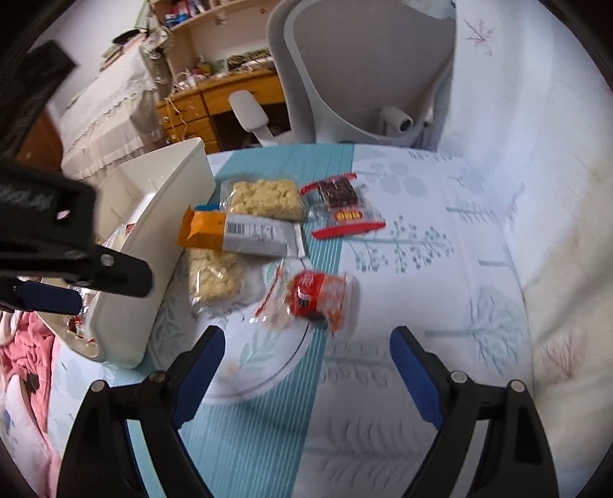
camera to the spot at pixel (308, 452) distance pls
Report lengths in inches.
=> Relative to the camera, the spot at pixel (308, 452) sits at a depth of 5.6 inches.
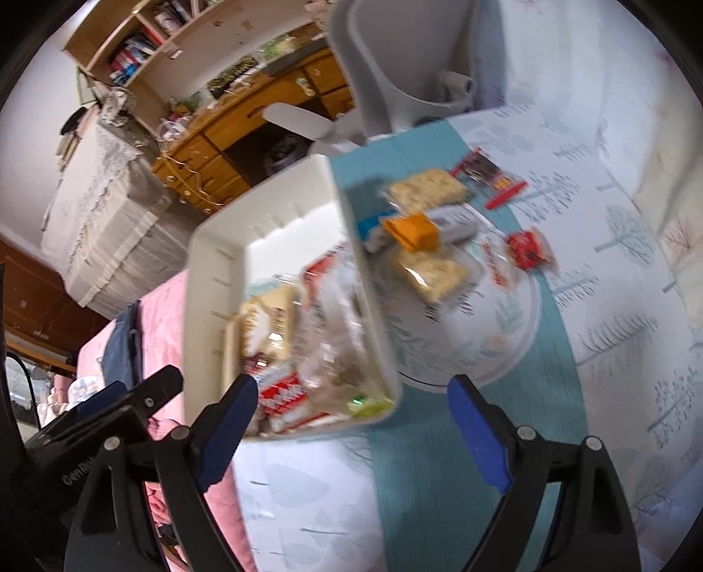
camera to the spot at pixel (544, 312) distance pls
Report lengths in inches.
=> Relative to the camera, the spot at pixel (544, 312) sits at a depth of 9.0 inches.
